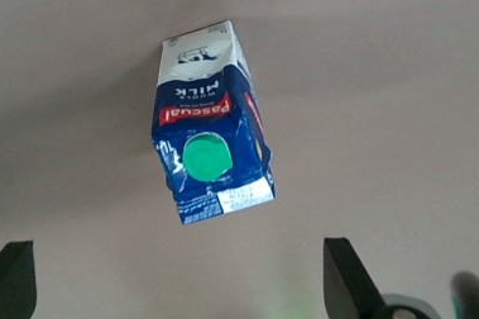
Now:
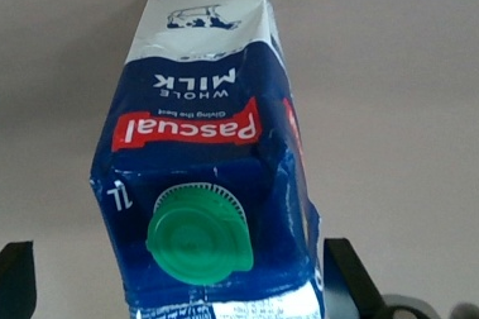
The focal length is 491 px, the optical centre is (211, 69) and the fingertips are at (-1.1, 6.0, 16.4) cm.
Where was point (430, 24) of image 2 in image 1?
[346, 42]
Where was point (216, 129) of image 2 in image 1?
[210, 110]
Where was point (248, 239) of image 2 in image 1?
[229, 155]
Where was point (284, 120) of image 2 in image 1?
[244, 102]
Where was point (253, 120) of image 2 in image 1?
[227, 103]
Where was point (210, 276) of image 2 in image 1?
[214, 175]
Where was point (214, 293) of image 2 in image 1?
[217, 185]
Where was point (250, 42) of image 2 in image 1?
[225, 65]
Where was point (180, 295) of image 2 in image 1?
[201, 192]
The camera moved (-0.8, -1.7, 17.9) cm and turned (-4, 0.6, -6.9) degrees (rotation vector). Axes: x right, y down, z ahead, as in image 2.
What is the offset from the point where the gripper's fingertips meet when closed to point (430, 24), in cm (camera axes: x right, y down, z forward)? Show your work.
Same point in image 1: (346, 42)
Lens distortion: small
Corrected for the turn = (346, 42) rotated by (4, -0.6, 6.9) degrees = (346, 24)
Shift in x = 346 - 430 = -84 px
Pixels from centre = 346 - 211 = 135 px
Depth = (focal length · move right - pixels from centre · move ahead) / shift = (491 · (-0.8) - 135 · 17.9) / (-84) = (-392.8 - 2416.5) / (-84) = -2809.3 / (-84) = 33.4 cm
Right of the camera = (x - centre x) · depth / focal length = (430 - 211) · 33.4 / 491 = 14.9 cm
Down from the camera = (y - centre y) · depth / focal length = (24 - 69) · 33.4 / 491 = -3.1 cm
From the fingertips = (right, down, depth) - fingertips = (14.9, -3.1, 33.4) - (-1.1, 6.0, 16.4) = (16.0, -9.1, 17.0) cm
Between the fingers? no
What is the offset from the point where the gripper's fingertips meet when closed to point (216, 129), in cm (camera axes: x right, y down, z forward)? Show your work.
Same point in image 1: (210, 110)
Lens distortion: small
Corrected for the turn = (210, 110) rotated by (4, -0.6, 6.9) degrees = (202, 75)
Shift in y = 75 - 129 = -54 px
Pixels from centre = 75 - 69 = 6 px
Depth = (focal length · move down - pixels from centre · move ahead) / shift = (491 · (-1.7) - 6 · 17.9) / (-54) = (-834.7 - 107.4) / (-54) = -942.1 / (-54) = 17.4 cm
Right of the camera = (x - centre x) · depth / focal length = (216 - 211) · 17.4 / 491 = 0.2 cm
Down from the camera = (y - centre y) · depth / focal length = (129 - 69) · 17.4 / 491 = 2.1 cm
From the fingertips = (right, down, depth) - fingertips = (0.2, 2.1, 17.4) - (-1.1, 6.0, 16.4) = (1.3, -3.9, 1.0) cm
Between the fingers? no
